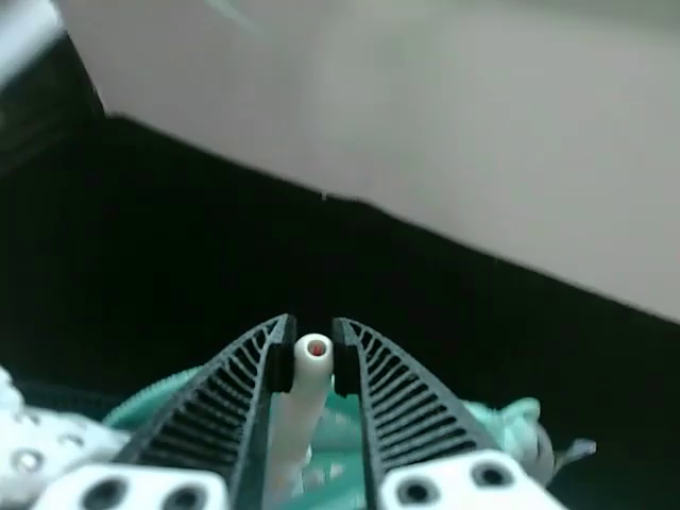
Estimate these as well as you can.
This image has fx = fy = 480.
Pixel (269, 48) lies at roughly 0.42 metres from the camera.
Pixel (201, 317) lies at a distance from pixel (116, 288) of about 0.09 metres.
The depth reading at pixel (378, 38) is 0.35 metres.
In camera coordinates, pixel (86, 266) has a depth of 0.46 metres.
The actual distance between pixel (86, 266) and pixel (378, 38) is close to 0.34 metres.
